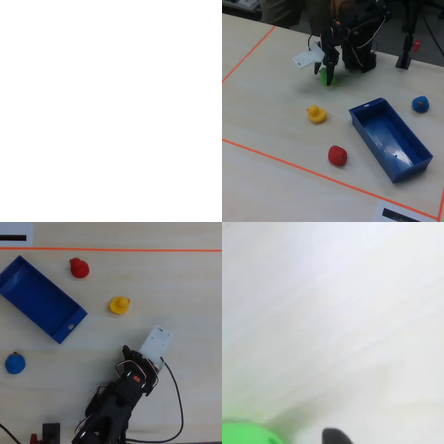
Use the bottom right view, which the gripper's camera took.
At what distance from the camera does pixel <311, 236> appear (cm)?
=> 14.9
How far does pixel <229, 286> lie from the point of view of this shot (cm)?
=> 13.7
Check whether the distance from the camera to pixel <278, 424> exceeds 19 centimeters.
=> No.
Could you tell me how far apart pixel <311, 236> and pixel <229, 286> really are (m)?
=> 0.044
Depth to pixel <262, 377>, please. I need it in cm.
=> 13.7
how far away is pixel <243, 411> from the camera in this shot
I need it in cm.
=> 13.5
